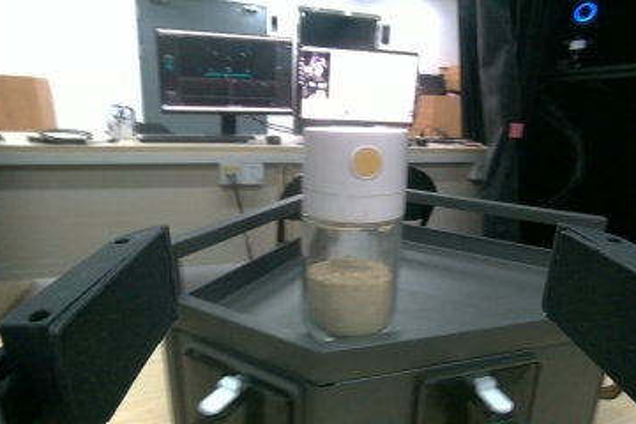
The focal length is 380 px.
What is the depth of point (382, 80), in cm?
186.9
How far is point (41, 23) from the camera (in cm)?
333.1
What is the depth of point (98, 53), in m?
3.45
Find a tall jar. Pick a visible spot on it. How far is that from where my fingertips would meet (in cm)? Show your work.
Where the fingertips would meet: at (356, 234), depth ≈ 11.2 cm
Tall jar: at (354, 154), depth ≈ 20.0 cm
Forward = object depth - fingertip depth = 20.0 - 11.2 = 8.8 cm
Right of the fingertips ≈ 0.7 cm
Down from the fingertips ≈ -3.6 cm
Distance = √(forward² + right² + down²) = √(8.8² + 0.7² + (-3.6)²) = 9.5 cm
